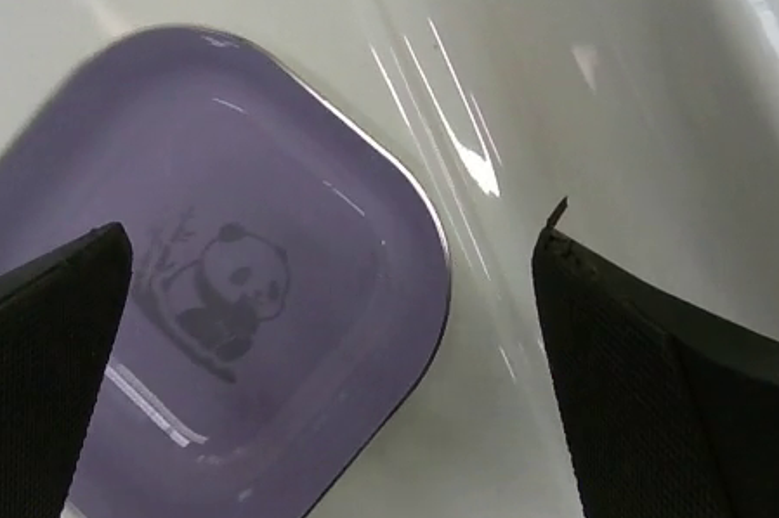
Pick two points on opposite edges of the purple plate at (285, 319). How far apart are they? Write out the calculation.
Real size ≈ 14.4 cm
Edges: (12, 146), (363, 444)
Size in pixels = √((363 - 12)² + (444 - 146)²) = 460 px
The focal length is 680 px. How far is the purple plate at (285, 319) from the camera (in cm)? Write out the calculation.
Depth = focal length × real size / size in pixels = 680 × 14.4 / 460 = 21.3 cm
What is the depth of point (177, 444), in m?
0.223
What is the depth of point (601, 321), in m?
0.108
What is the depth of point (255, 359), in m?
0.231
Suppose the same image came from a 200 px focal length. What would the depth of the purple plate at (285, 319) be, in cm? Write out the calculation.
Depth = focal length × real size / size in pixels = 200 × 14.4 / 460 = 6.3 cm
